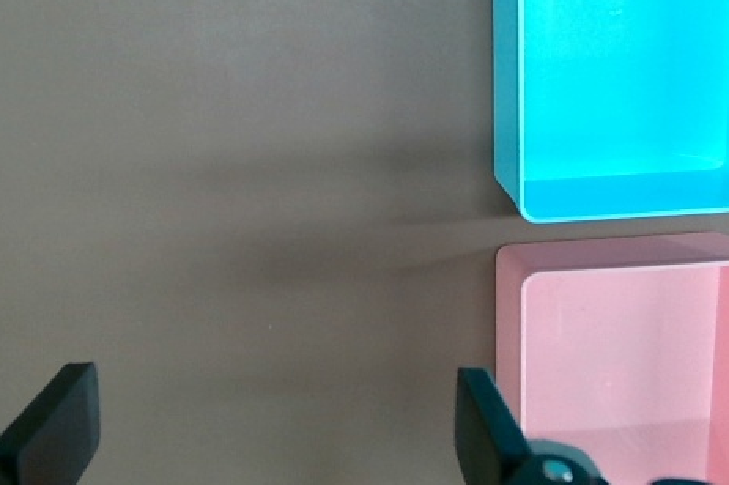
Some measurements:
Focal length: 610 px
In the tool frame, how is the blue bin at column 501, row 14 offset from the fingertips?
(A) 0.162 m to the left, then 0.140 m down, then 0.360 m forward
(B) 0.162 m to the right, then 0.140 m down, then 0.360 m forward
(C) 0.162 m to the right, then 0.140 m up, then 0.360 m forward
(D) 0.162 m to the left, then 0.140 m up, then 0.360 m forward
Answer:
C
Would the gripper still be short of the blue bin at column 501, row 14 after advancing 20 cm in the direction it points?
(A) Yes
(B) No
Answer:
A
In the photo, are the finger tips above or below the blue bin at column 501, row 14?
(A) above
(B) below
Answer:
B
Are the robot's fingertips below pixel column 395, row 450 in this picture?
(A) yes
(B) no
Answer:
B
